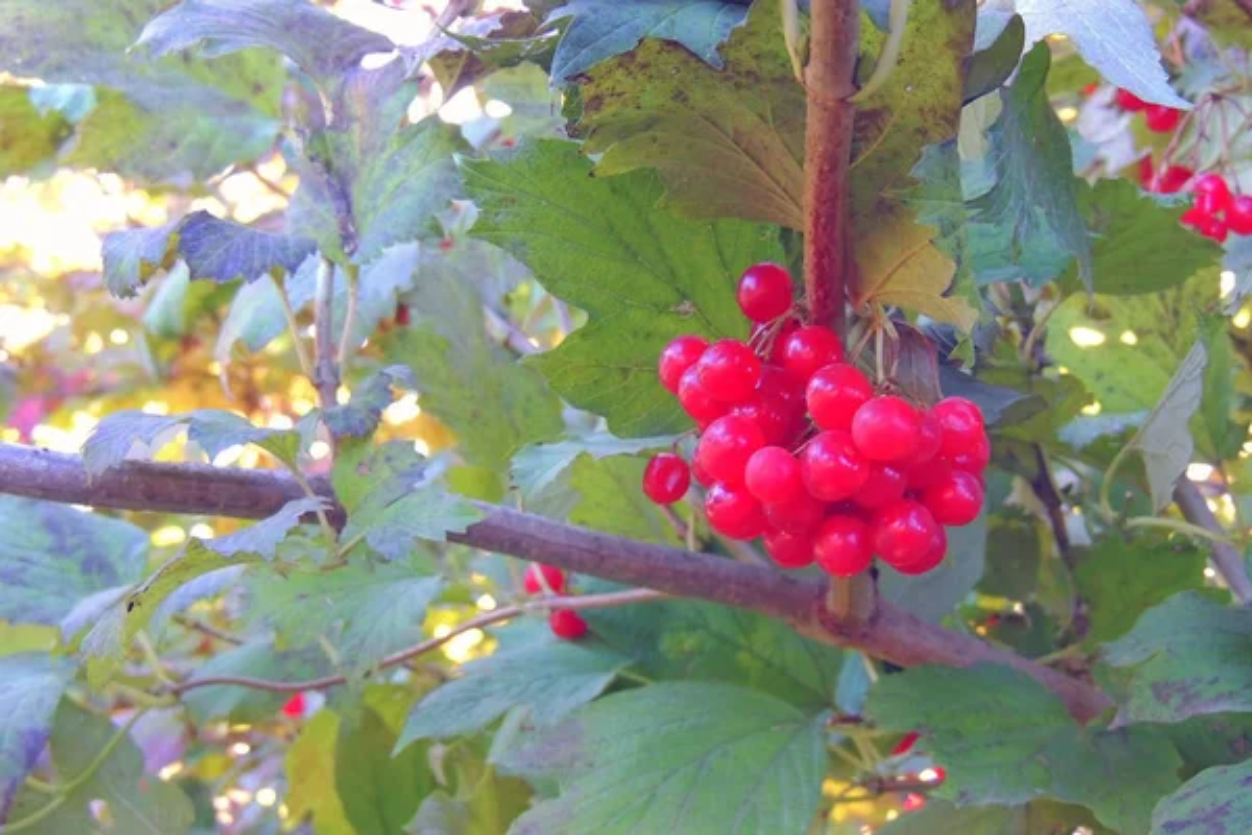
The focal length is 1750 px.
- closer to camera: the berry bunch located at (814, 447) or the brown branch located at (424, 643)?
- Should be the berry bunch.
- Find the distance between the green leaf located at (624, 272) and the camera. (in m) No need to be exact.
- It's about 0.28 meters away.
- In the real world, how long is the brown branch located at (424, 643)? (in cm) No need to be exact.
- 9 centimeters.
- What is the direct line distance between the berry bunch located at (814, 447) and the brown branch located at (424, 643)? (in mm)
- 133 millimeters or so.
